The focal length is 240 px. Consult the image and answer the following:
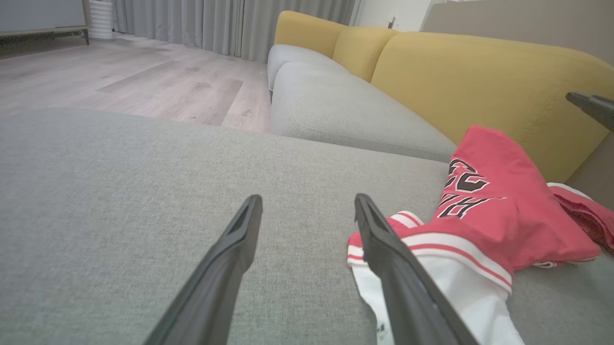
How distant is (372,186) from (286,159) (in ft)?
0.382

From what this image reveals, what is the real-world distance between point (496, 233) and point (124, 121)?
17.95 inches

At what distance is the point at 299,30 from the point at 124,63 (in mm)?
1670

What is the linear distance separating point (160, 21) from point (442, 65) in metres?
3.555

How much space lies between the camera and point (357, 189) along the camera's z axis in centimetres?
27.9

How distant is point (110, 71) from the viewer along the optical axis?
158.0 centimetres

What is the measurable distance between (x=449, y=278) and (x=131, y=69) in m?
2.314

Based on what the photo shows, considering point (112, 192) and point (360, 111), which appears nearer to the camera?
point (112, 192)

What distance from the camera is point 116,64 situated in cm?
174.1

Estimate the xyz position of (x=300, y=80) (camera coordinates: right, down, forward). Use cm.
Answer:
(-2.6, -39.9, 90.3)

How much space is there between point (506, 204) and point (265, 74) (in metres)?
2.730

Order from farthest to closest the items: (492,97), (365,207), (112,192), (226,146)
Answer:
(492,97) > (226,146) > (112,192) > (365,207)

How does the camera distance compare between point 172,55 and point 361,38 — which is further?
point 172,55

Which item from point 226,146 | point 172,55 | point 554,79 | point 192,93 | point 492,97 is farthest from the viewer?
point 172,55

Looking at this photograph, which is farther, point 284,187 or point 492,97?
point 492,97

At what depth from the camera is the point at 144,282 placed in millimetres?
142

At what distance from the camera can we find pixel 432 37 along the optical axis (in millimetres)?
1054

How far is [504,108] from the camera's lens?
2.145 ft

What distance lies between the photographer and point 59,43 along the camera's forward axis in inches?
75.53

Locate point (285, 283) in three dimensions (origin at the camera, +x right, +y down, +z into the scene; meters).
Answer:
(-0.015, 0.070, 0.163)

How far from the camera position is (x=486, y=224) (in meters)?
0.198

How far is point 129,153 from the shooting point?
0.820ft

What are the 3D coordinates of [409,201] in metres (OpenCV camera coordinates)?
(0.123, 0.022, 0.280)
